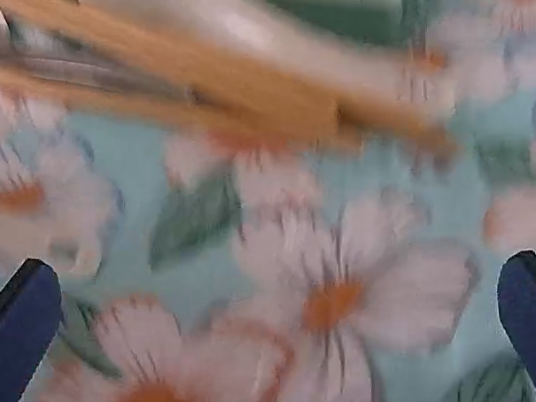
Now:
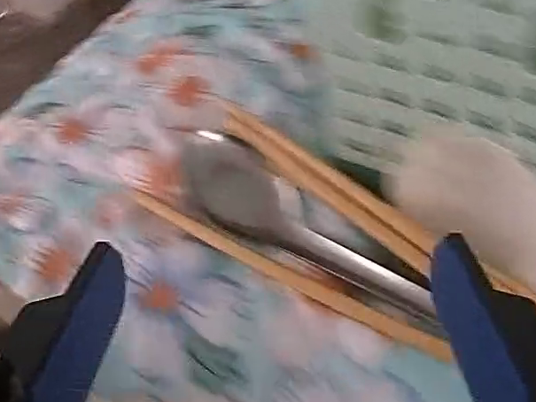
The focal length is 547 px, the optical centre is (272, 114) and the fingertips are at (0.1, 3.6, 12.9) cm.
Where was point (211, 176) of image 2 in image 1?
out of view
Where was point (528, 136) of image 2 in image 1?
out of view
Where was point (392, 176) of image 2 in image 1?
out of view
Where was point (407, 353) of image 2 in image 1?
[84, 117]
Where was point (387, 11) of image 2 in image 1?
out of view
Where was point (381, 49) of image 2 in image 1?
out of view
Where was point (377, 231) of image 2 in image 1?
[61, 26]
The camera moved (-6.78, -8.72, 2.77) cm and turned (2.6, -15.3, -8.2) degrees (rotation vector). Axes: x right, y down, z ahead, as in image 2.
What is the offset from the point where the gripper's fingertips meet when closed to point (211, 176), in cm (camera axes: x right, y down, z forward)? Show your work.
Same point in image 1: out of view, so can't triangulate
Estimated depth ~ 27.2 cm
Right of the camera = (x - centre x) * depth / focal length = (211 - 272) * 27.2 / 547 = -3.0 cm
Down from the camera = (y - centre y) * depth / focal length = (176 - 114) * 27.2 / 547 = 3.1 cm
Offset = (right, down, depth) - fingertips = (-3.0, 3.1, 27.2) - (0.1, 3.6, 12.9) = (-3.1, -0.5, 14.3) cm
Would the fingertips close on that exact spot? no
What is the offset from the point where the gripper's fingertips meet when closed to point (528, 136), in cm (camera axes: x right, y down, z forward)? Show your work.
Same point in image 1: out of view, so can't triangulate
Estimated depth ~ 18.2 cm
Right of the camera ~ 9.2 cm
Down from the camera ~ 0.8 cm
Offset = (right, down, depth) - fingertips = (9.2, 0.8, 18.2) - (0.1, 3.6, 12.9) = (9.1, -2.8, 5.3) cm
Would the fingertips close on that exact spot? no
